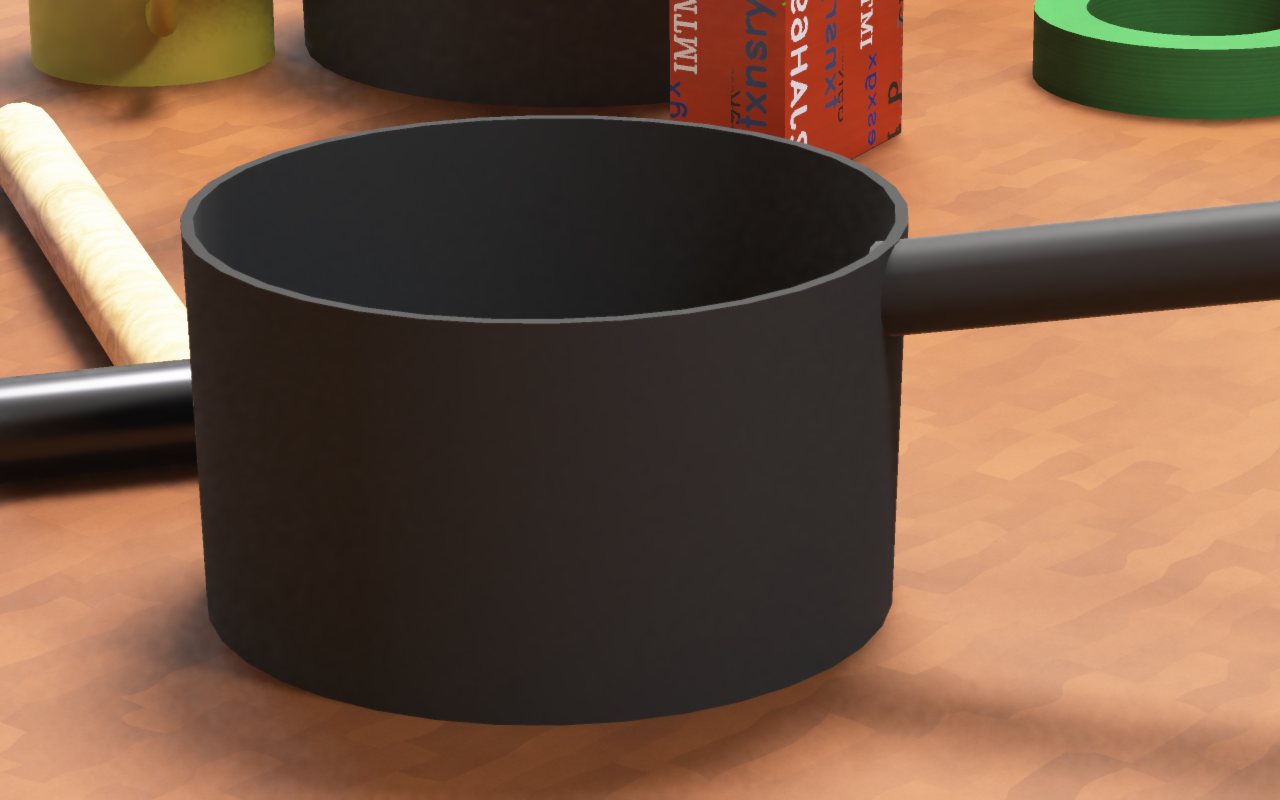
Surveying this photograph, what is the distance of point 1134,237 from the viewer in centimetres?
95.6

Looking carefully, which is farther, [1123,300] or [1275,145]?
[1275,145]

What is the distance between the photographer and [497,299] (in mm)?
1095

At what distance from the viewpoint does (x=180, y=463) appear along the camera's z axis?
44.17 inches

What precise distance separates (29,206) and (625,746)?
1.336 feet

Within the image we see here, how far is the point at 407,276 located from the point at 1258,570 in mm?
225

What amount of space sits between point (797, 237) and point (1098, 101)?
16.03 inches

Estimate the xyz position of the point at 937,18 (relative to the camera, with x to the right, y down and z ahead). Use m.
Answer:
(0.109, -0.139, 1.569)

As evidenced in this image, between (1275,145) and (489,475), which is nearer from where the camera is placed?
(489,475)

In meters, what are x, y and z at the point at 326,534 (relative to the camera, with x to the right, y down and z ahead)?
(-0.070, 0.030, 0.958)

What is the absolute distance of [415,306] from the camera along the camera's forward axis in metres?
1.088

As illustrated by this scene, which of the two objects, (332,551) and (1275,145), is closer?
(332,551)

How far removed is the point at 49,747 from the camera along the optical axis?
94.8 cm

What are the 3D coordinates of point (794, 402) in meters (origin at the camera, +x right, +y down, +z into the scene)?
(0.034, 0.001, 0.954)

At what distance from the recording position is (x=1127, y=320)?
1.231 metres

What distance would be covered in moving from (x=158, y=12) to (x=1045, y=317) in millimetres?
552

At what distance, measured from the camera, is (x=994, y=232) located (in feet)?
3.192

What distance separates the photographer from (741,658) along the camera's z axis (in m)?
0.966

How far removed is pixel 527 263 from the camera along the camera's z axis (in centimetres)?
109.3

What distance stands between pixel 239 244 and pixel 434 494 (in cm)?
12.6

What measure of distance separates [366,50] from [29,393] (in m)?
0.403
